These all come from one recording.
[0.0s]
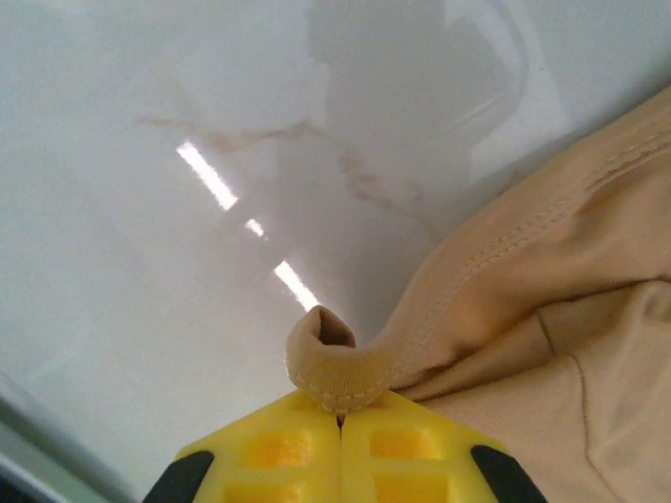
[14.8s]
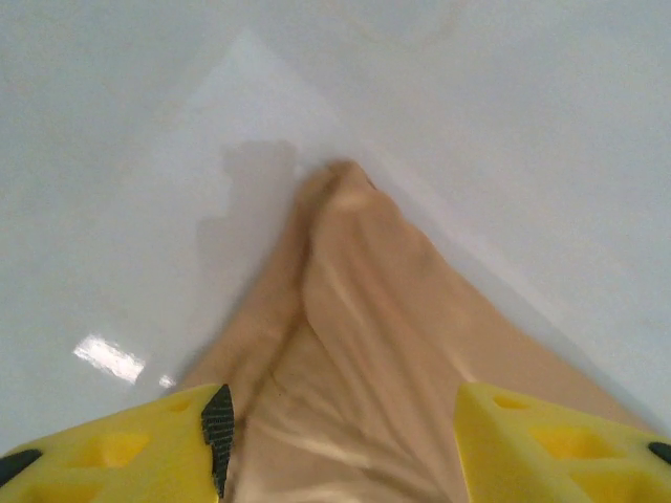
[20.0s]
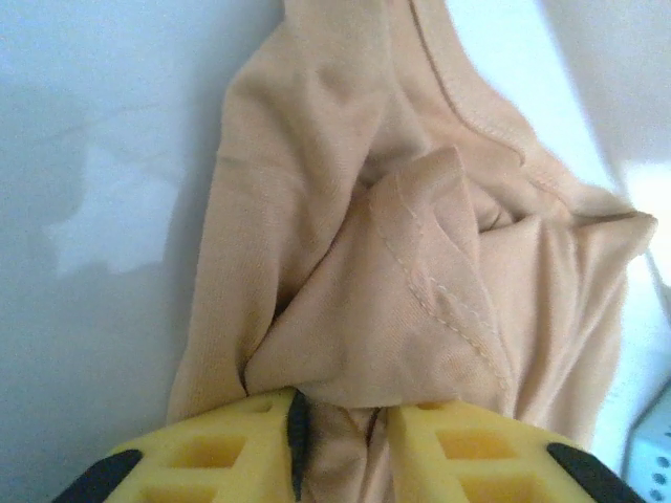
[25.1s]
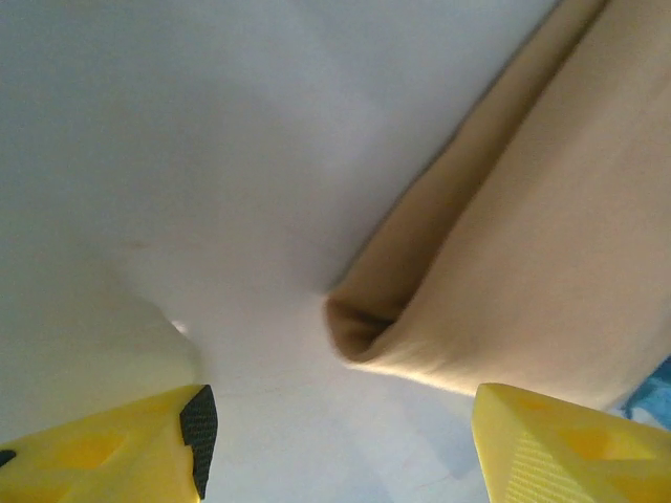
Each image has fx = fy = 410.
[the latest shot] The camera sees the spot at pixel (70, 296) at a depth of 69 mm.
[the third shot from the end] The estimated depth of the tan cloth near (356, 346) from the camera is 192 mm.
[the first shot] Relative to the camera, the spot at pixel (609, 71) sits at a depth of 87 mm.
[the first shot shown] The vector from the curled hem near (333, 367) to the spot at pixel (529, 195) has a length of 60 mm.
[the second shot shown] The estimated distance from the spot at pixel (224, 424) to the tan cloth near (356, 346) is 108 mm.
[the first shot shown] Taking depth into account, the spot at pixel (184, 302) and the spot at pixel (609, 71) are 122 mm apart.
